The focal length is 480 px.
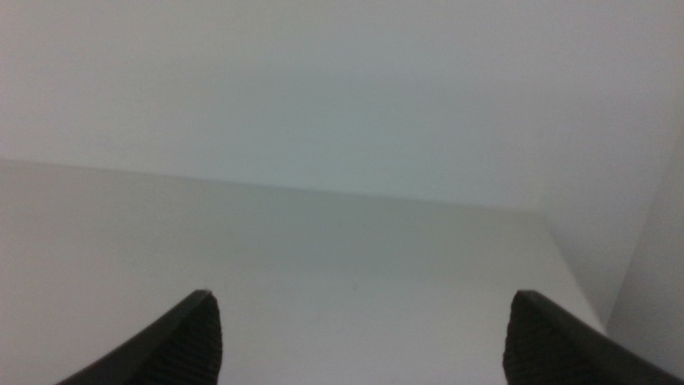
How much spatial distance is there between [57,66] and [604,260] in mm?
798

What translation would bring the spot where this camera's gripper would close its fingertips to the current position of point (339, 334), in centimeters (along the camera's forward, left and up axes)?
(30.0, 0.9, -9.2)

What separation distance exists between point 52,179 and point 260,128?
0.899ft

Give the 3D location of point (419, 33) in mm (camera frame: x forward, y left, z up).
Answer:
(587, -94, 191)

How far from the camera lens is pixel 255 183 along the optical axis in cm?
66.9

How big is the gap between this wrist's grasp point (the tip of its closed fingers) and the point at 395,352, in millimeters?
305

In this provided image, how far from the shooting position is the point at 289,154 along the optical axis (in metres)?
0.676

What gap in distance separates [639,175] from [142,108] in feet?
2.186

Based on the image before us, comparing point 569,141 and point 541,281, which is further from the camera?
point 569,141

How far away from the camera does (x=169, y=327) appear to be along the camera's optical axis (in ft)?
0.307

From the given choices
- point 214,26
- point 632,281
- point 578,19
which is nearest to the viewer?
point 578,19

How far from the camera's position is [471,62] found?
0.593 m

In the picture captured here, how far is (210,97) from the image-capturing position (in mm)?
654

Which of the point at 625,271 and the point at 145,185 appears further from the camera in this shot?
the point at 625,271

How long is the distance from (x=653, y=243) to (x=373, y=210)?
0.360m

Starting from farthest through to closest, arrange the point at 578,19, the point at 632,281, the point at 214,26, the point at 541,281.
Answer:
the point at 632,281
the point at 214,26
the point at 578,19
the point at 541,281

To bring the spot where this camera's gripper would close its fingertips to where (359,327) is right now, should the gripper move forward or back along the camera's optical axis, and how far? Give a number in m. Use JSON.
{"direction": "forward", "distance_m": 0.308}

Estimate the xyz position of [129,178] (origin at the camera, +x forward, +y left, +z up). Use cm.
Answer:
(65.1, 28.4, 1.8)

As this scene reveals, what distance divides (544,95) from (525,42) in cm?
7.1

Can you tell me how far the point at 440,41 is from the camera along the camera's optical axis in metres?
0.587

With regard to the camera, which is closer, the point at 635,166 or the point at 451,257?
the point at 451,257

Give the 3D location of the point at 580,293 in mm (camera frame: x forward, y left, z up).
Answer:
(495, -244, -104)

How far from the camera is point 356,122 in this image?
2.107ft

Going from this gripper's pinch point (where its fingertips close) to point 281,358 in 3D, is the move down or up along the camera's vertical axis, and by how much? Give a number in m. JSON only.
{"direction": "down", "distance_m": 0.103}

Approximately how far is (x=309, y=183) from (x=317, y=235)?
0.445 feet

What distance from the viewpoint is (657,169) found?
616 mm

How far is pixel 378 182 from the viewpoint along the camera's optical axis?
0.675 meters
